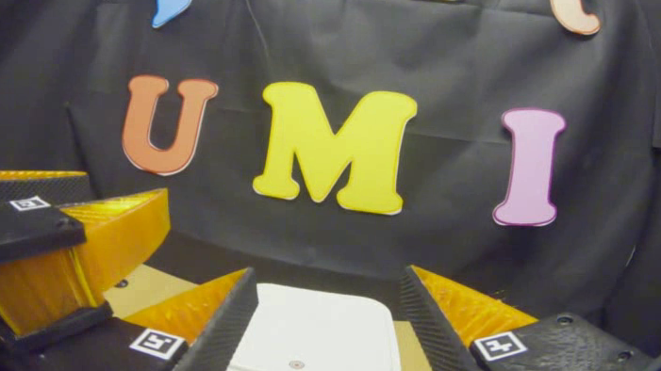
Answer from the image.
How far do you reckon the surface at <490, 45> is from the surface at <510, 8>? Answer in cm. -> 15.0cm.
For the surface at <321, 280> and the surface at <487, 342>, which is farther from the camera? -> The surface at <321, 280>.
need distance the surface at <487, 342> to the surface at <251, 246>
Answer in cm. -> 67.7cm.
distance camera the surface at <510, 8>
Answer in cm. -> 52.2cm.
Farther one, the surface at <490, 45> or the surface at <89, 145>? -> The surface at <89, 145>.
